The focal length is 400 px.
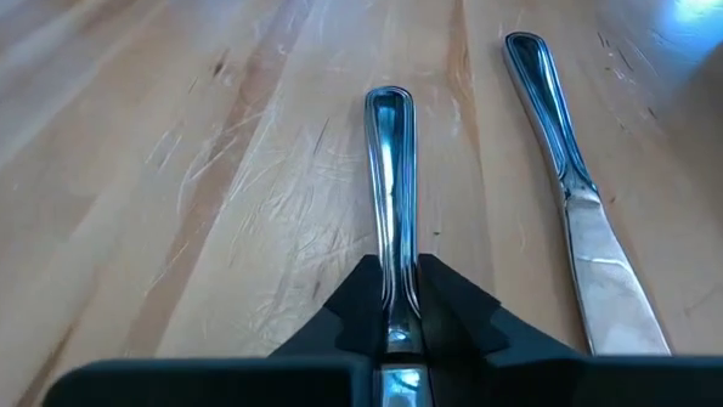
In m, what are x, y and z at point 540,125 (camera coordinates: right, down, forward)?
(0.076, -0.033, 0.167)

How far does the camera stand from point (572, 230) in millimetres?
135

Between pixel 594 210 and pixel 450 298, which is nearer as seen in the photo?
pixel 450 298

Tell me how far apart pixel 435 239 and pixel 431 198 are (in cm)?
1.8

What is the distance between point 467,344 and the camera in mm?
66

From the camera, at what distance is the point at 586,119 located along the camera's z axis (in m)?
0.18

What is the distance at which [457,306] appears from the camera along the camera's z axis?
7.4cm

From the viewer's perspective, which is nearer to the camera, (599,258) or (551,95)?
(599,258)

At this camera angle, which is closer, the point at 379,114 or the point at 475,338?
the point at 475,338

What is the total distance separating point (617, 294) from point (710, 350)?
0.03m

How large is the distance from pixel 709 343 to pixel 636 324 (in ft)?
0.08

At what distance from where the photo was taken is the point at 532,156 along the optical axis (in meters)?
0.16

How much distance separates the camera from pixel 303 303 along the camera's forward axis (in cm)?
11.9

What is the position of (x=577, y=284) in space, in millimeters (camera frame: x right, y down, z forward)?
(68, 26, 123)

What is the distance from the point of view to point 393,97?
15.5 centimetres

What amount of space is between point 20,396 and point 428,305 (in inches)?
4.18

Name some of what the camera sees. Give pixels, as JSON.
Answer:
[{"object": "knife handle", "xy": [389, 171]}]

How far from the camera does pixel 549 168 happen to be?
0.16 m
